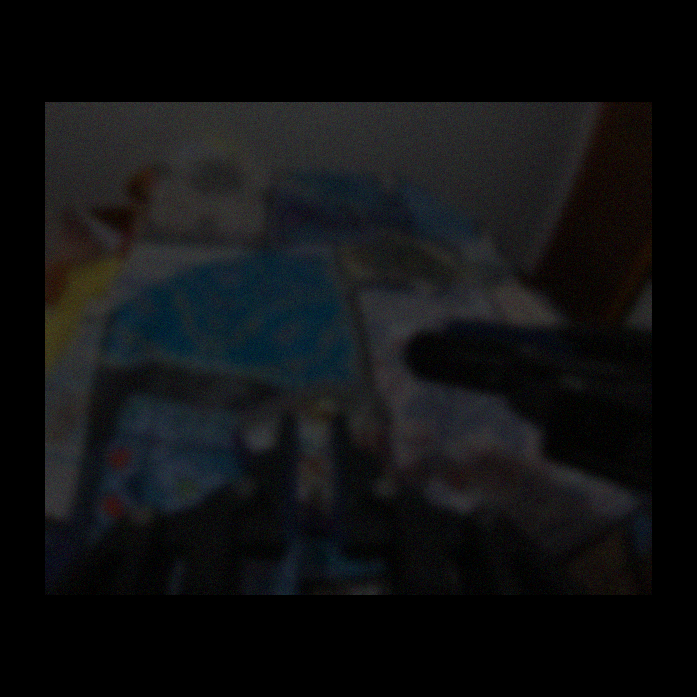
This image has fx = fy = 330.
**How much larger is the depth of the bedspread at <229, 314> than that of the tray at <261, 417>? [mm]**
The bedspread at <229, 314> is more remote from the camera than the tray at <261, 417> by 86 millimetres.

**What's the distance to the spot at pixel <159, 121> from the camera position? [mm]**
In camera coordinates, the spot at pixel <159, 121> has a depth of 958 millimetres.

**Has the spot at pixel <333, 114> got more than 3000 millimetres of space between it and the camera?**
no

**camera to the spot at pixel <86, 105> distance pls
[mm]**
The spot at pixel <86, 105> lies at roughly 752 millimetres from the camera.

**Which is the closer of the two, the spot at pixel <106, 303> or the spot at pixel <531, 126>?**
Out of the spot at pixel <106, 303> and the spot at pixel <531, 126>, closest to the camera is the spot at pixel <106, 303>.

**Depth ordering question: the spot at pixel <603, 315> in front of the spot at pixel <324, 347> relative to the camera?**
no

